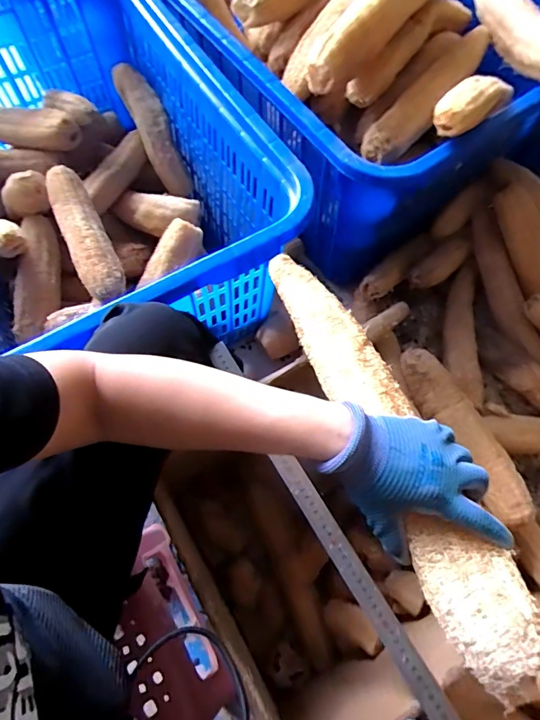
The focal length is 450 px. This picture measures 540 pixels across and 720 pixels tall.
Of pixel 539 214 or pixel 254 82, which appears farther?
pixel 539 214

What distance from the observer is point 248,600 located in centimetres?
74.5

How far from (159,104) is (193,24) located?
0.173 metres

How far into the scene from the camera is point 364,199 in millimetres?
748

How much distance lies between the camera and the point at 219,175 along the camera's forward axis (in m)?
0.860

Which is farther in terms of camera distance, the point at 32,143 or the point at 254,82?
the point at 32,143

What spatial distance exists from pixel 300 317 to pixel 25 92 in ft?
3.112

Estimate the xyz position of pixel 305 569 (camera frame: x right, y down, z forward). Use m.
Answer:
(0.055, 0.328, 0.708)

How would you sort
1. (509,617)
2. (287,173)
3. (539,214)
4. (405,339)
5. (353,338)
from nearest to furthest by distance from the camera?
(509,617), (353,338), (287,173), (539,214), (405,339)

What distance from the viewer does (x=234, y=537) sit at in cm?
78.5

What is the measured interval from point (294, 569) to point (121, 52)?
117.0 cm

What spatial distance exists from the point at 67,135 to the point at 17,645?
0.863 m

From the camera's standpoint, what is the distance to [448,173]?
0.836m

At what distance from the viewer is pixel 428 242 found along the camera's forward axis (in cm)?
99.7

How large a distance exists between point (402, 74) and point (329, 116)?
5.37 inches

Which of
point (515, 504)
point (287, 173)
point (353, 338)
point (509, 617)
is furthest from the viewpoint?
point (515, 504)

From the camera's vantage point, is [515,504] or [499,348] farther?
[499,348]

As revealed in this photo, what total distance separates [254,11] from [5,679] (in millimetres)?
922

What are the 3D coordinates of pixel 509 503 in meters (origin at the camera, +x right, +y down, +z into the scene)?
(0.389, 0.233, 0.735)

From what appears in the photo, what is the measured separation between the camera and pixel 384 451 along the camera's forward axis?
35.5 cm

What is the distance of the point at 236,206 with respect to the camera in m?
0.869

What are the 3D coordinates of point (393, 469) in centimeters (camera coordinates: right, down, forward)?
(9.6, 8.4, 35.0)

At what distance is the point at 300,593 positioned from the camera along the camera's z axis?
0.711 m
